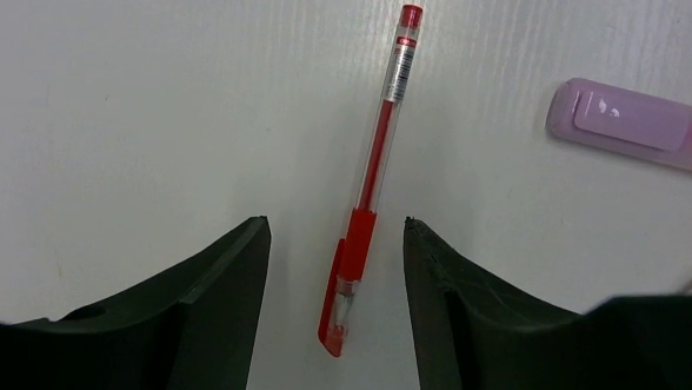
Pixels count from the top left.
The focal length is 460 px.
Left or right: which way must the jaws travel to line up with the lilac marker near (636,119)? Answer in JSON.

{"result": "right"}

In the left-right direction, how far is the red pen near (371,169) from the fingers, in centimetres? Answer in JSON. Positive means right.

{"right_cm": 1.5}

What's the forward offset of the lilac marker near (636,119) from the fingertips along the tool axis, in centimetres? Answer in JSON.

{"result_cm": 4.2}

